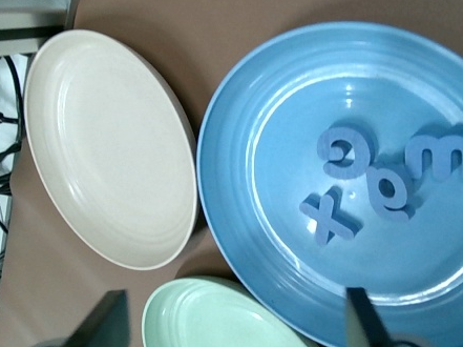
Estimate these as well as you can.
(1) What's the distance to the blue plate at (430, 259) from the camera position?
Solution: Approx. 22.6 cm
(2) Is the blue plate positioned to the left or right of the gripper in this frame?
Solution: Right
